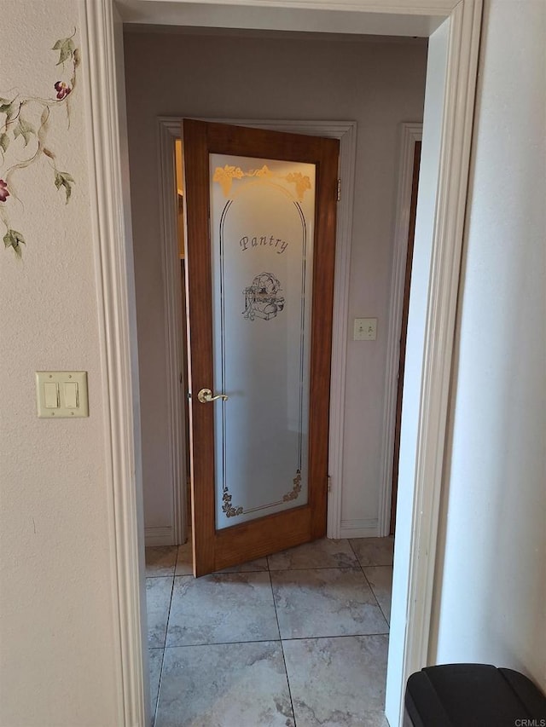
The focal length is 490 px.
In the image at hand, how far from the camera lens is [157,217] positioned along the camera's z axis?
7.50ft

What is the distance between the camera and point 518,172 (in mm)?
1034

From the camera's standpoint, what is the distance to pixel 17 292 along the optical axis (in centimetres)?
119

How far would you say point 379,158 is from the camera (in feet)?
7.73

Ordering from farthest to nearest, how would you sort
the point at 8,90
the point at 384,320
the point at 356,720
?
1. the point at 384,320
2. the point at 356,720
3. the point at 8,90

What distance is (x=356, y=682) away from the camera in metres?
1.80

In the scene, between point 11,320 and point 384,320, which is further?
point 384,320

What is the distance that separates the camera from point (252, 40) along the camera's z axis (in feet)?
7.22

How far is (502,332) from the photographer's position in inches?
43.4

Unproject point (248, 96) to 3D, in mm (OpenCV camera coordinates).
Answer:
(-111, -1217, 2236)

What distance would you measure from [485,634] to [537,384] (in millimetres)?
641

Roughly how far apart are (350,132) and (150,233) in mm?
1053

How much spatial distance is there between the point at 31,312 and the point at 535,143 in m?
1.18

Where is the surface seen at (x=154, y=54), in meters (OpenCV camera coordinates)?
(-0.52, -1.36, 2.17)

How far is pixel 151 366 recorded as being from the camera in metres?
2.42

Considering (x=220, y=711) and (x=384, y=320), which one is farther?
(x=384, y=320)

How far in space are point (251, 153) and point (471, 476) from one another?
1609mm

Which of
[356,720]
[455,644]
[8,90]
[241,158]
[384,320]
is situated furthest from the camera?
[384,320]

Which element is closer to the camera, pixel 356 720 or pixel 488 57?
pixel 488 57

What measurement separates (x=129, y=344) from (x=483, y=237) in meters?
0.91

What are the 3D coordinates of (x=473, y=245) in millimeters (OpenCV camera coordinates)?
(498, -292, 1217)

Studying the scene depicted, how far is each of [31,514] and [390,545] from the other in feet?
6.43

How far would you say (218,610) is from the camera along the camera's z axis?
2146mm
